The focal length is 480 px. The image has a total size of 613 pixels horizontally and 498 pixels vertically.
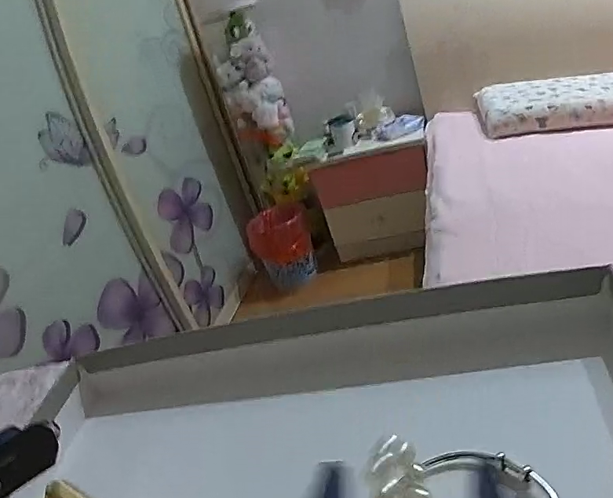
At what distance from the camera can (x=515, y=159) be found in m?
1.262

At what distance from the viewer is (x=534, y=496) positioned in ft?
0.439

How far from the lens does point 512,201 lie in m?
1.043

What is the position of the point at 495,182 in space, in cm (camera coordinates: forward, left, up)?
(116.1, -46.8, 18.2)

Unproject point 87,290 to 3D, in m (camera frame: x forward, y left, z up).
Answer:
(1.298, 0.636, -0.087)

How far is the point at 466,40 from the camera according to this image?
172.2 cm

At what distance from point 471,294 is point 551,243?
73.5 centimetres

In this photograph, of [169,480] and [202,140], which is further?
[202,140]

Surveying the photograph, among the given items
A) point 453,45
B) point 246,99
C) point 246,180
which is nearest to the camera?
point 453,45

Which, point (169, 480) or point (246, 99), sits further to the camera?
point (246, 99)

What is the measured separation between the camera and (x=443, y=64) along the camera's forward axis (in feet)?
5.866

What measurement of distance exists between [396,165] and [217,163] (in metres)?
0.790

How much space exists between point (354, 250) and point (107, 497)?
1.772 metres

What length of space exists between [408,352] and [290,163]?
1.787 m

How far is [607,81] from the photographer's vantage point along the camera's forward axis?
146.2 cm

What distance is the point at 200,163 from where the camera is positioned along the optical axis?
1.958 m

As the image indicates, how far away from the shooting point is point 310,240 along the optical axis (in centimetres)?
193.9

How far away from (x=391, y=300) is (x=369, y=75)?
6.200 feet

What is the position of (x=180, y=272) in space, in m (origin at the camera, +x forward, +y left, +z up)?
(1.692, 0.452, -0.067)

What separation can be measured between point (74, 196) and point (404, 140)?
3.676 ft

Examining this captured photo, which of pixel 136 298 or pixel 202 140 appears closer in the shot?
pixel 136 298

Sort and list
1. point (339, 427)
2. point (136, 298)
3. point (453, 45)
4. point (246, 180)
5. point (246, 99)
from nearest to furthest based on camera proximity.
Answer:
point (339, 427)
point (136, 298)
point (453, 45)
point (246, 99)
point (246, 180)

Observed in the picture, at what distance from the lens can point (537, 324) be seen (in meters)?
0.200
